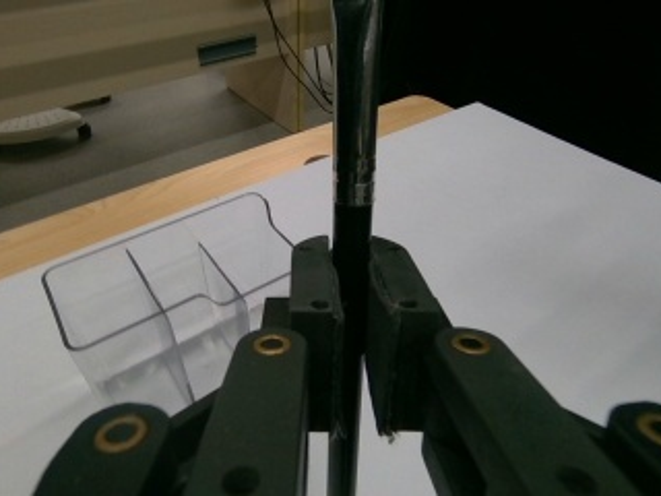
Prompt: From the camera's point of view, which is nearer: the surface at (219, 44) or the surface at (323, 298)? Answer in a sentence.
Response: The surface at (323, 298) is closer to the camera.

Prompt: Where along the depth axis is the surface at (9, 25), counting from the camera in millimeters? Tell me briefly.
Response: 1046 millimetres.

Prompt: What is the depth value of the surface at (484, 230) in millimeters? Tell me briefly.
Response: Around 422 millimetres.

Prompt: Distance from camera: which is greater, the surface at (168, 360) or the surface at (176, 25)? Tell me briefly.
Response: The surface at (176, 25), by depth.

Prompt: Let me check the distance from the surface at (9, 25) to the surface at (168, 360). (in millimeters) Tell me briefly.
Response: approx 1244 millimetres

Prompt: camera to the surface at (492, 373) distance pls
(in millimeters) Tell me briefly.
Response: 66 millimetres from the camera.

